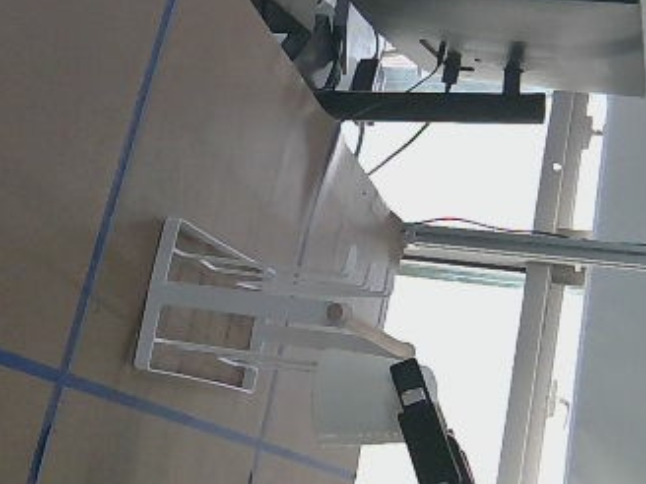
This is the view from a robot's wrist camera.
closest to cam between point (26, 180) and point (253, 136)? Point (26, 180), I think.
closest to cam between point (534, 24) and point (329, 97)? Point (534, 24), I think.
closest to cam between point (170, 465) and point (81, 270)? Point (81, 270), I think.
